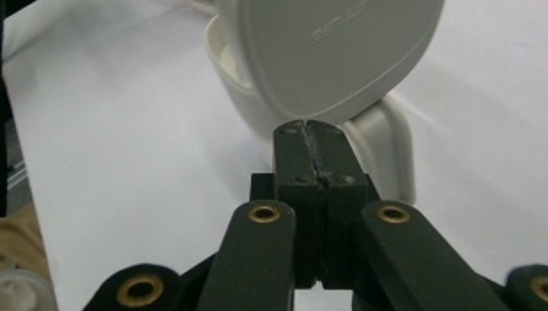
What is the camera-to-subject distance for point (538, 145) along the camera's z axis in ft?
0.712

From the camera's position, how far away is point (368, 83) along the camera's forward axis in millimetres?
138

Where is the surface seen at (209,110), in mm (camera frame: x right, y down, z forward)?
(-51, -36, 305)

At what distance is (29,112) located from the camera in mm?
373

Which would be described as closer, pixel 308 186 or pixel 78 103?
pixel 308 186

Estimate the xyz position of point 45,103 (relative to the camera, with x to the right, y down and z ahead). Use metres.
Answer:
(-0.224, -0.051, 0.372)

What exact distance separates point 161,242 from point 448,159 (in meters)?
0.185

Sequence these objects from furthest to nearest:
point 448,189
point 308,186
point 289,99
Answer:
point 448,189, point 289,99, point 308,186

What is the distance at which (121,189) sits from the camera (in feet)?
0.941

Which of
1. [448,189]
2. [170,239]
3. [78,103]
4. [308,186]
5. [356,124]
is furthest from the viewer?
[78,103]

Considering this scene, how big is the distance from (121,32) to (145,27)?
3.0 cm

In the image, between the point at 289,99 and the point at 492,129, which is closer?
the point at 289,99

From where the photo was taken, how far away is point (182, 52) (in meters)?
0.356

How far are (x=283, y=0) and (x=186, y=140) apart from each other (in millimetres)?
214

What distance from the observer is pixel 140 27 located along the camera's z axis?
0.399 m

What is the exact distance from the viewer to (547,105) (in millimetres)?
229

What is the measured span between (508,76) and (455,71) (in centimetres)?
3.2

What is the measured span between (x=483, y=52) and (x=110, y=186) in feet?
0.944

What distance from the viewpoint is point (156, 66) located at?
1.167 feet

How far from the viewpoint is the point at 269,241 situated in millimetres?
67

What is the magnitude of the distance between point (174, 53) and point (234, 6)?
0.944ft

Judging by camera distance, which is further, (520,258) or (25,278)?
(25,278)

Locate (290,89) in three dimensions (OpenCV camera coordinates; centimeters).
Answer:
(0.5, -2.1, 11.9)
